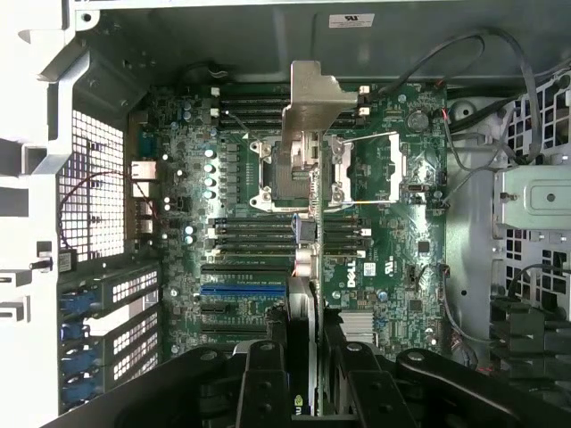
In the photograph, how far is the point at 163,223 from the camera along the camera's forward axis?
14.02 inches

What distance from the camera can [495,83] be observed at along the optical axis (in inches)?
13.58

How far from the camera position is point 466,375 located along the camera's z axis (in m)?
0.091

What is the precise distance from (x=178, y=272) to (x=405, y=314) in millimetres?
231

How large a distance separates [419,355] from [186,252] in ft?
0.951

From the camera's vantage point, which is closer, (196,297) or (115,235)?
(115,235)

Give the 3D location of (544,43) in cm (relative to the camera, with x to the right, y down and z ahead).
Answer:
(19.8, -13.3, 26.4)

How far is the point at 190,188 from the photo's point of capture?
35.6cm

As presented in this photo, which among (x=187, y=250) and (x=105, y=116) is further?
(x=187, y=250)

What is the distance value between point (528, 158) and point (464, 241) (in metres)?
0.108

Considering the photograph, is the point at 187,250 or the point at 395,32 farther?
the point at 187,250

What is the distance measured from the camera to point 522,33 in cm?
25.0

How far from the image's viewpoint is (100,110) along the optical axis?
27.8 centimetres

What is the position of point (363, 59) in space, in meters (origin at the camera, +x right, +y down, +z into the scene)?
(0.068, -0.138, 0.302)

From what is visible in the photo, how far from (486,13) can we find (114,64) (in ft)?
0.847

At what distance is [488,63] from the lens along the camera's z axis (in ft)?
1.000

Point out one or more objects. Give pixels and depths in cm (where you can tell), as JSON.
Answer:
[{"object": "gpu", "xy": [305, 268]}, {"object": "CPU socket", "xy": [290, 183], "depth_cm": 34.9}]

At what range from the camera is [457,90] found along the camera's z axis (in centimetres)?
35.3
